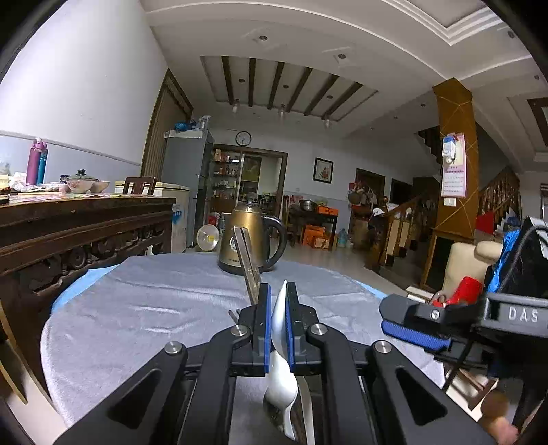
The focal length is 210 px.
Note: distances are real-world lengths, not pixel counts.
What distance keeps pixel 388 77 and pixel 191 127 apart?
2.917m

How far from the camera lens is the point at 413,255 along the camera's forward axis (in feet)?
9.117

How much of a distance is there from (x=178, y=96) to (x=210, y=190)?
6.409 ft

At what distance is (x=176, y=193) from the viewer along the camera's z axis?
204.9 cm

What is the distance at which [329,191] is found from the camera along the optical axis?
4.915m

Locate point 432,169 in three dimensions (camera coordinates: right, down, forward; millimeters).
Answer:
(4325, -1775, 4328)

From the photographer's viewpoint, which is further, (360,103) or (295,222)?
(295,222)

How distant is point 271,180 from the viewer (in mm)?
4911

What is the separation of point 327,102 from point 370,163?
241.0 centimetres

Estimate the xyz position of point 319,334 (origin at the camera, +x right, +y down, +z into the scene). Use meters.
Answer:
(0.019, 0.041, 0.078)

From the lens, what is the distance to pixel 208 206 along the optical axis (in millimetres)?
3890

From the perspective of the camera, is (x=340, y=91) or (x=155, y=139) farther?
(x=340, y=91)

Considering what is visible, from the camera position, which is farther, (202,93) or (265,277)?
(202,93)

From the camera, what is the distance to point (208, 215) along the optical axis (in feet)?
13.025

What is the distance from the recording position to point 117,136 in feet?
4.832

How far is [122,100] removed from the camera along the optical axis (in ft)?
4.359

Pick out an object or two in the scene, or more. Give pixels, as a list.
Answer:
- flat metal strip (247, 263)
- white spoon (281, 383)
- brass kettle (254, 238)

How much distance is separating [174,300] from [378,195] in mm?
5748
